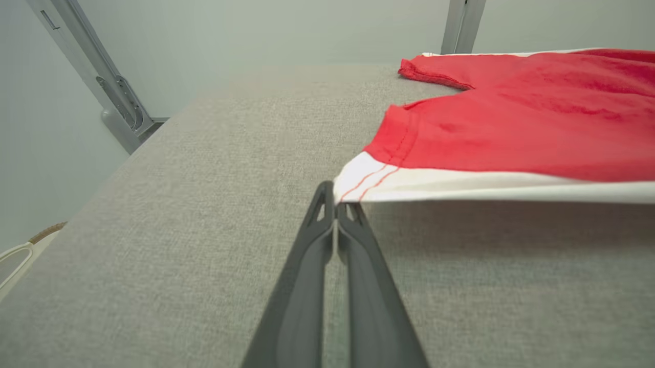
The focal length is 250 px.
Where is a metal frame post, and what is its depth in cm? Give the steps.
Position in the image: (463, 25)
Opposite edges: (445, 23), (477, 30)
Span in pixels = √((477 - 445)² + (30 - 23)²) = 33 px
Real span ≈ 7.4 cm
Depth = focal length × real span / span in pixels = 250 × 7.4 / 33 = 56.1 cm
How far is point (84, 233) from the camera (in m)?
0.18
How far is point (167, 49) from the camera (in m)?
0.71
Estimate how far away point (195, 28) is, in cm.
65.5
